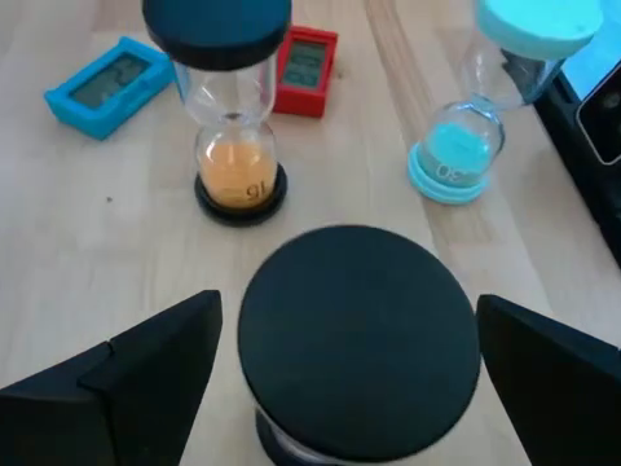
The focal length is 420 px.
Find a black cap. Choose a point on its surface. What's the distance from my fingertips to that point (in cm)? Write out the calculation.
Where the fingertips would meet: pixel (346, 310), depth ≈ 11.0 cm
Black cap: pixel (216, 34), depth ≈ 12.2 cm
Forward = object depth − fingertip depth = 12.2 − 11.0 = 1.2 cm
Right of the fingertips ≈ -3.7 cm
Down from the fingertips ≈ -7.8 cm
Distance = √(forward² + right² + down²) = √(1.2² + (-3.7)² + (-7.8)²) = 8.7 cm
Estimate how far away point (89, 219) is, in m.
0.201
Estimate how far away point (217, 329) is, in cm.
10.6
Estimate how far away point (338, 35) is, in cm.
26.3
